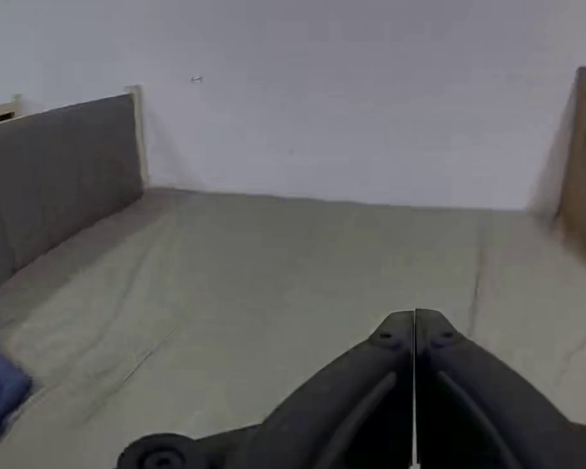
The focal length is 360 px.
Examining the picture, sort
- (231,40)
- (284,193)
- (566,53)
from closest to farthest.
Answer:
(566,53) → (231,40) → (284,193)

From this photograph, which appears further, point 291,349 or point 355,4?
point 355,4

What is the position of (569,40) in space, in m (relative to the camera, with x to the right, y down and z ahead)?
(0.794, -0.569, 0.742)

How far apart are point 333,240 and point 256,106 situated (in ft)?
1.69

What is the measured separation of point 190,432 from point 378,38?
103.7 cm

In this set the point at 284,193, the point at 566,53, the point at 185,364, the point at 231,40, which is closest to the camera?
the point at 185,364

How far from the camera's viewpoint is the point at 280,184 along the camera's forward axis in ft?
4.03

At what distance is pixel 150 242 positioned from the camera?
0.97 meters

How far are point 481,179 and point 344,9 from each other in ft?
2.24

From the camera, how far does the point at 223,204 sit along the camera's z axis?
3.934 feet

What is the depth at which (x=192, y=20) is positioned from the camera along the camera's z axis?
1.08 meters

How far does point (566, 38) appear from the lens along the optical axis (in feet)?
2.44

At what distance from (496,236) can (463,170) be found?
0.832ft

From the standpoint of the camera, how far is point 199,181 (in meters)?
1.32

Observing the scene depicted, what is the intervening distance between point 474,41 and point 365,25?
331mm

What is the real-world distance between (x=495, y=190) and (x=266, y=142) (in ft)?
2.51

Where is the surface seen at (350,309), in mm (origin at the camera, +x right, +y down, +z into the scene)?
(104, 143, 689)

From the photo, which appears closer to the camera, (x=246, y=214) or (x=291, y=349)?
(x=291, y=349)

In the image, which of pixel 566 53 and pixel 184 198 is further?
pixel 184 198

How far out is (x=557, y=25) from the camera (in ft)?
2.41

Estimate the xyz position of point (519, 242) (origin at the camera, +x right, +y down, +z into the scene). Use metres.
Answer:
(0.595, 0.040, 0.845)

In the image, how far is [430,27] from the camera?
0.87 m

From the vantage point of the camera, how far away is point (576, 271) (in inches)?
26.80
